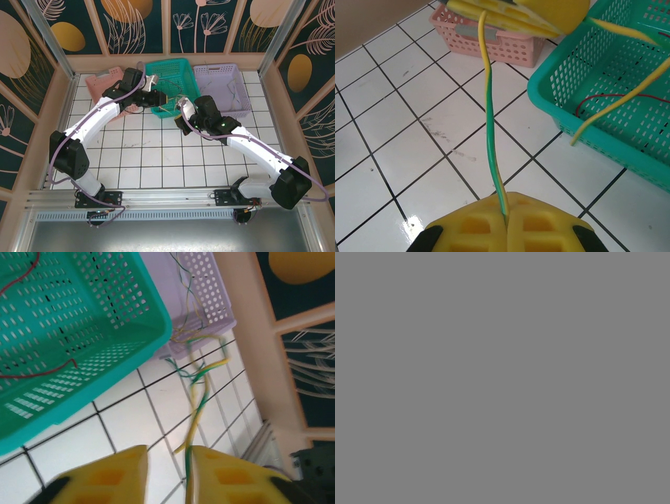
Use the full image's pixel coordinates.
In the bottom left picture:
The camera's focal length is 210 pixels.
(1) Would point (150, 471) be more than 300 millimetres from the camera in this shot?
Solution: Yep.
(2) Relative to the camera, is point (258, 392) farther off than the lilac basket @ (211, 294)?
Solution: Yep.
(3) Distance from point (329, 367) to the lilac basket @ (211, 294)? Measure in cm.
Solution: My estimate is 38.6 centimetres.
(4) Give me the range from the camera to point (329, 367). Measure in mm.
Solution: Approximately 565 millimetres.
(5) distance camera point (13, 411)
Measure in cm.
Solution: About 20.0 centimetres.
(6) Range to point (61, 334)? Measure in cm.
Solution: I'd say 29.1 centimetres.
